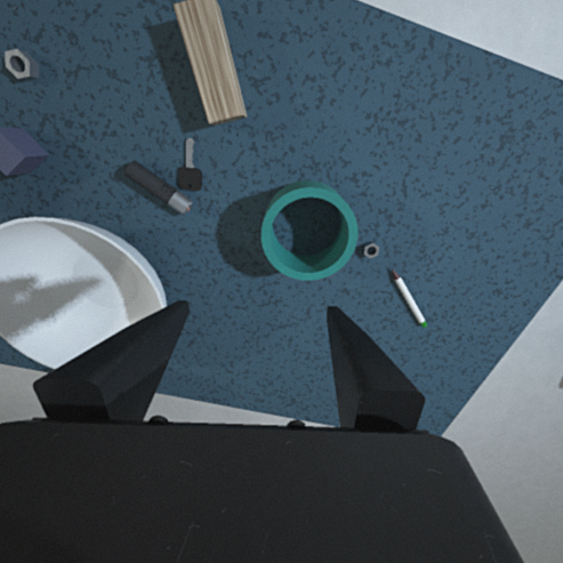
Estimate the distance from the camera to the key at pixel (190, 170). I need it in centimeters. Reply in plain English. Somewhere near 28.9 cm.
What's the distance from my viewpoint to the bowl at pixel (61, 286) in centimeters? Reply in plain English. 34.8 cm from the camera.
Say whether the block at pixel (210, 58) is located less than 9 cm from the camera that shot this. No.
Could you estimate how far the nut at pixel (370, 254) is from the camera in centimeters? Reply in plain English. Roughly 32.4 cm from the viewpoint.
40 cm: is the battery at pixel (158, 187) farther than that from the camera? No.
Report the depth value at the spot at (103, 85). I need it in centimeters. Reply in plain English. 26.0 cm from the camera.
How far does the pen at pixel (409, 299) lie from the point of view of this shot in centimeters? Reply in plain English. Approximately 34.8 cm.
